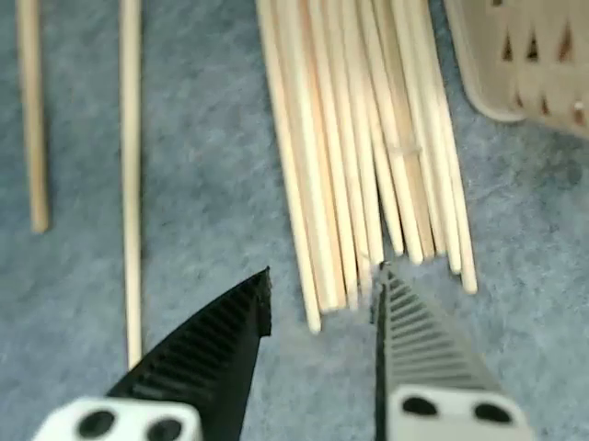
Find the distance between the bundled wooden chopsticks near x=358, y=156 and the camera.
Maybe 0.161 m.
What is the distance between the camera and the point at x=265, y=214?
About 0.174 m from the camera.
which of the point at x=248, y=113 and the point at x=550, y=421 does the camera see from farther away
The point at x=550, y=421 is the farther one.
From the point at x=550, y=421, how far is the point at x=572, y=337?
Somewhere around 0.049 m.
